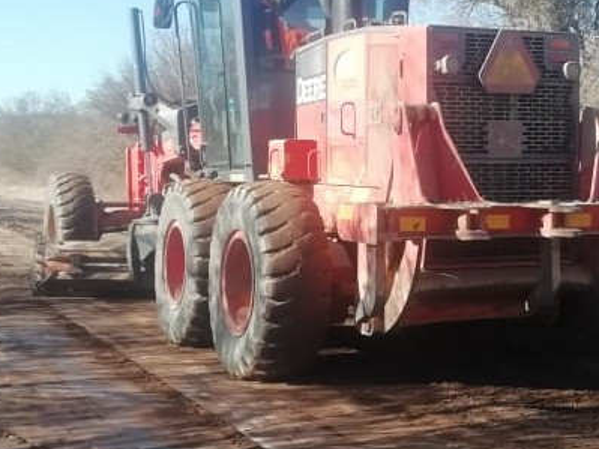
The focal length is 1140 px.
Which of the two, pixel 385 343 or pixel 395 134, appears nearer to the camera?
pixel 395 134

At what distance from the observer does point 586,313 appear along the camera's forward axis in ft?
28.2

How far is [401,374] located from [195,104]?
4.75 m

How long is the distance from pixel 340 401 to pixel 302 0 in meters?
3.88

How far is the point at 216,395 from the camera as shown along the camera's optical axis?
24.7 feet

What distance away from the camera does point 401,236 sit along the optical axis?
22.7ft

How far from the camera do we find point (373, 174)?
787cm

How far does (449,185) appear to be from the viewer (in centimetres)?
745

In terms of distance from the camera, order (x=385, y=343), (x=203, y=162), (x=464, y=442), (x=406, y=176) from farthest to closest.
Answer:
(x=203, y=162) → (x=385, y=343) → (x=406, y=176) → (x=464, y=442)

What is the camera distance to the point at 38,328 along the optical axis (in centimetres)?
1052

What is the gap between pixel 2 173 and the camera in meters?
68.3

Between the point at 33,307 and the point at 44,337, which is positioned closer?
the point at 44,337

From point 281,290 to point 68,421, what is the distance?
164cm

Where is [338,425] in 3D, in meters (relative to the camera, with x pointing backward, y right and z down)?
(-6.70, 0.23, 1.18)

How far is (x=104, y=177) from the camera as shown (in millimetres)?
41545

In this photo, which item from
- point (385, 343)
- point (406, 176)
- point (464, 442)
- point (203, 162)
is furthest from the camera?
point (203, 162)

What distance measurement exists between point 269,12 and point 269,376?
11.1 feet

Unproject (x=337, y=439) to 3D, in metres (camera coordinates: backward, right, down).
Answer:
(-6.38, 0.21, 1.20)

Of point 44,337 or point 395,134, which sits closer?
point 395,134

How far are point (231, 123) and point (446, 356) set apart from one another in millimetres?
2796

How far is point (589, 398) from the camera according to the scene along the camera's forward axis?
739 cm

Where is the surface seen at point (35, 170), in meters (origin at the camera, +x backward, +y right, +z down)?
(-63.66, -14.83, -3.04)

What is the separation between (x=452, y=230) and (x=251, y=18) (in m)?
3.43
